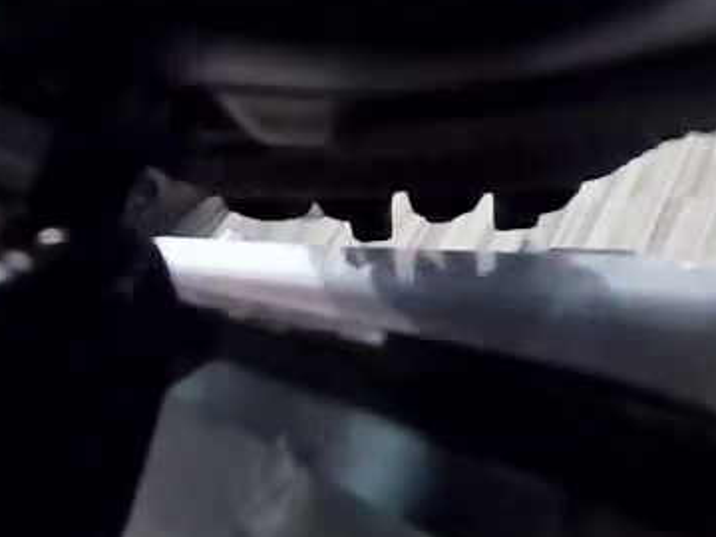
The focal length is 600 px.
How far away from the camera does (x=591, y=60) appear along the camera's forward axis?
0.176 feet

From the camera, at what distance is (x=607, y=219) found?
2.857 ft

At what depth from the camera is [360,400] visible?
0.116m

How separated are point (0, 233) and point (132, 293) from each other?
14mm

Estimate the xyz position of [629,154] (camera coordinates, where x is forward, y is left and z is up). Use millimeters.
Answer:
(75, -33, 14)

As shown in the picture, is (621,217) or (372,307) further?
(621,217)

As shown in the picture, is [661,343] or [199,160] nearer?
[199,160]

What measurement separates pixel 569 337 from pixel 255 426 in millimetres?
64

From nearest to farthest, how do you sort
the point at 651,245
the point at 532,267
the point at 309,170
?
the point at 309,170, the point at 532,267, the point at 651,245

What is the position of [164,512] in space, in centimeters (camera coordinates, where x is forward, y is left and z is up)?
(11.7, 3.9, -5.0)

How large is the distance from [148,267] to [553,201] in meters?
0.072

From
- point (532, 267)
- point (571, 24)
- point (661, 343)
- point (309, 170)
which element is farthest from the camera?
point (532, 267)

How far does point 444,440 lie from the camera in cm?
10.6

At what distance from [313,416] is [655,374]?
6.1 centimetres

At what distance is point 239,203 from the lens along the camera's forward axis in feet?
0.316

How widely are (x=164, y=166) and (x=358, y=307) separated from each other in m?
0.078

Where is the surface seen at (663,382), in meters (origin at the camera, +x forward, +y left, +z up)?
(0.093, -0.047, -0.018)

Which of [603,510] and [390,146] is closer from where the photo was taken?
[390,146]

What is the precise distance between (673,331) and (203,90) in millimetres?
76

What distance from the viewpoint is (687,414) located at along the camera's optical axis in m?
0.089

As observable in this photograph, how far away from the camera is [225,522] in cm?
11.0

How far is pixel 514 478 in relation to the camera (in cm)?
9.6

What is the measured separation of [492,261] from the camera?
0.409ft
